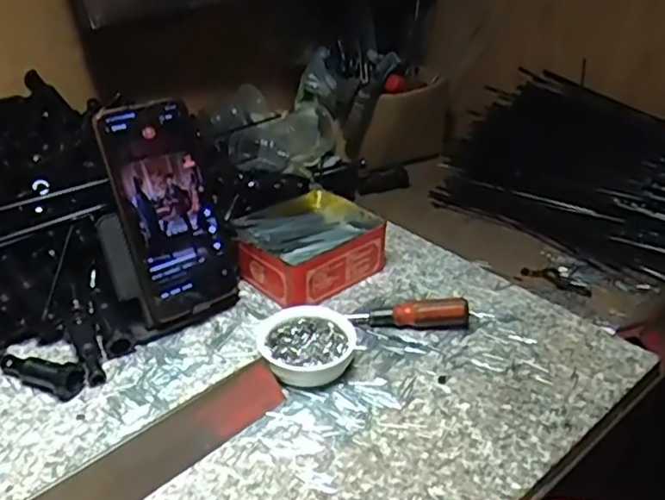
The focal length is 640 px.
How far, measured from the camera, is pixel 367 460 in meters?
0.420

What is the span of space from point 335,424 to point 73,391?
193mm

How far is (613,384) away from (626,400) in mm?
14

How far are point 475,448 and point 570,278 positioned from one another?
0.288 m

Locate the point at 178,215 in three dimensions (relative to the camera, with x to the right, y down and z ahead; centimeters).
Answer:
(-12.5, -2.8, 52.2)

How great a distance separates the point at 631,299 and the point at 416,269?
0.695ft

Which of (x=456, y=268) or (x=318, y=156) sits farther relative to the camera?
(x=318, y=156)

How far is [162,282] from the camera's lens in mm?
517

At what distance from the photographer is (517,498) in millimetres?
399

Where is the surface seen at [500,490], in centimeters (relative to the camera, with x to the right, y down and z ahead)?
(10.4, 15.0, 40.1)

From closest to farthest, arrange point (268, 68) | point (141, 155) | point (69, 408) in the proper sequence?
point (69, 408), point (141, 155), point (268, 68)

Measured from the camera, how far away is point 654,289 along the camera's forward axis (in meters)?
0.632

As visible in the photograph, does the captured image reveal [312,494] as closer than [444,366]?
Yes

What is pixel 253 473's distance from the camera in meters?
0.410

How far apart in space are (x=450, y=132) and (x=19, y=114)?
570 mm

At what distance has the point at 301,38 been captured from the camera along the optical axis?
2.791 ft

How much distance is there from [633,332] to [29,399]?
0.479 m

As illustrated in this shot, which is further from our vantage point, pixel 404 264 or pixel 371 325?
pixel 404 264

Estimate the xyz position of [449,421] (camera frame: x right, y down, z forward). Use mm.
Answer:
(82, 120, 451)

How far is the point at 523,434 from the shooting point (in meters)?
0.442

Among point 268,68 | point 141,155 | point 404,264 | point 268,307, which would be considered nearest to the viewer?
point 141,155

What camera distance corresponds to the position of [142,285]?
1.672 ft

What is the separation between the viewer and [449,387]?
0.481 meters
